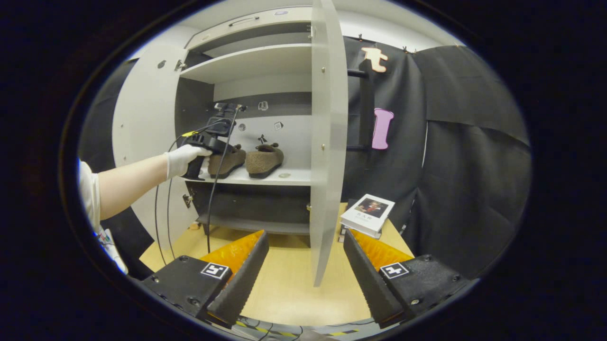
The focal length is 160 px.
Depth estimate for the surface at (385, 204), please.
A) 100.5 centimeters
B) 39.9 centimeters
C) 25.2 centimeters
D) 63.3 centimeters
D
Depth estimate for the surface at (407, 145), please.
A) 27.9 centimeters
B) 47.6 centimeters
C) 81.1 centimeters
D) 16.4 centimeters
C
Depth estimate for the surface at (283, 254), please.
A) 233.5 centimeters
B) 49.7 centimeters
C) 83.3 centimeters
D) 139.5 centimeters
B
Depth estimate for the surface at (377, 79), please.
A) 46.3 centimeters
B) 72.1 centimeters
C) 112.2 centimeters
B
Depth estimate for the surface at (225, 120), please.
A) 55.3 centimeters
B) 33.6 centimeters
B
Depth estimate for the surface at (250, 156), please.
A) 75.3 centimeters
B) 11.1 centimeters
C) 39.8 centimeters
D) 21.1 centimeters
C
